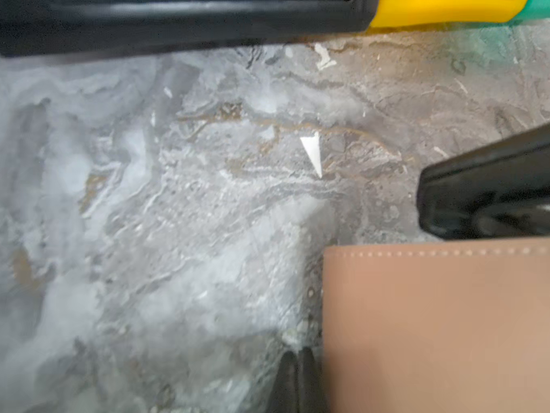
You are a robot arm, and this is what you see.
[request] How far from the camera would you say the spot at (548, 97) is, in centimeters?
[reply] approximately 20.7 centimeters
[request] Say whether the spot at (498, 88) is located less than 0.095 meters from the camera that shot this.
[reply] no
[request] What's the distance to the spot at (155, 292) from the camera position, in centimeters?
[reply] approximately 9.1 centimeters
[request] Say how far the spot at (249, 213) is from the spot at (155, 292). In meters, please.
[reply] approximately 0.040 meters
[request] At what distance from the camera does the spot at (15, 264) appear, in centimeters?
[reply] approximately 8.3 centimeters
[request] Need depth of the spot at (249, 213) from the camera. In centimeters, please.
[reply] approximately 10.7 centimeters
